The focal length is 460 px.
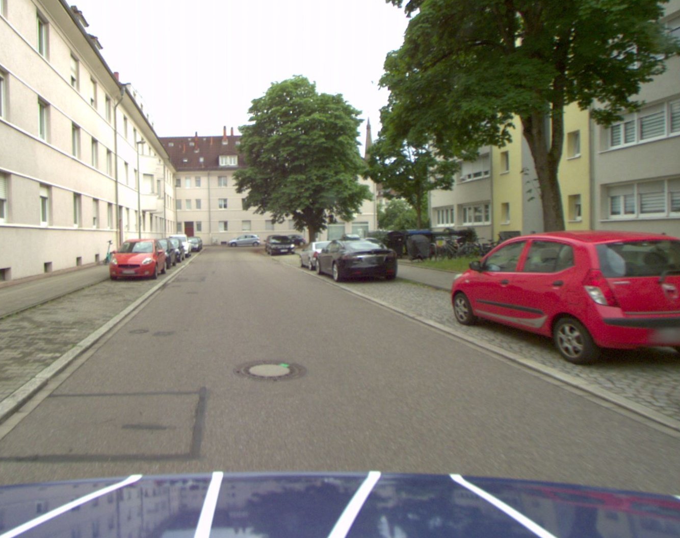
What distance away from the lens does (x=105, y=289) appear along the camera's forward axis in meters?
13.5

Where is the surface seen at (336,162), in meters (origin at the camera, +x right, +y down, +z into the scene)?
(-0.66, -9.84, 43.58)

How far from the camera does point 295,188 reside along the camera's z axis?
42.2m

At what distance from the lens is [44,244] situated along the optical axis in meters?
14.1

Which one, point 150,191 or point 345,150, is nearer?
point 150,191

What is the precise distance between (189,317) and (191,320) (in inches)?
13.8

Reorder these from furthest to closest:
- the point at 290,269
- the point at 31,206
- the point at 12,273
the point at 290,269 > the point at 31,206 > the point at 12,273

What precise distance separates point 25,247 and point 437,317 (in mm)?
11901

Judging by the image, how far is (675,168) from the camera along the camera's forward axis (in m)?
19.0

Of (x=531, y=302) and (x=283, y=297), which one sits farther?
(x=283, y=297)

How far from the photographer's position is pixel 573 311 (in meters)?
6.31

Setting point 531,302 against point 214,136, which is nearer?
point 531,302

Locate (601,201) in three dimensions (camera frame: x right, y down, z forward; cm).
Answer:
(1005, -282, 2210)

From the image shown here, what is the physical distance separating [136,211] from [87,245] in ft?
40.2

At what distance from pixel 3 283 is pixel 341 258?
10.3 m

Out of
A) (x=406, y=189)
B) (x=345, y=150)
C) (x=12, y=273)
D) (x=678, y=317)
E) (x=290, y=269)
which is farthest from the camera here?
(x=345, y=150)

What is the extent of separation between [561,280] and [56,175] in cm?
1608

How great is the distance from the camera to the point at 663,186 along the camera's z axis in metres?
19.8

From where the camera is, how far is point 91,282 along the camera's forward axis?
14.6 metres

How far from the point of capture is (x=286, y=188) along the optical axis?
42.7 m

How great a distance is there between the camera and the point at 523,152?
26.5 m

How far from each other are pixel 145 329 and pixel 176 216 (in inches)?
2162

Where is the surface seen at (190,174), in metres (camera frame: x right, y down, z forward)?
(-20.11, -12.61, 59.02)
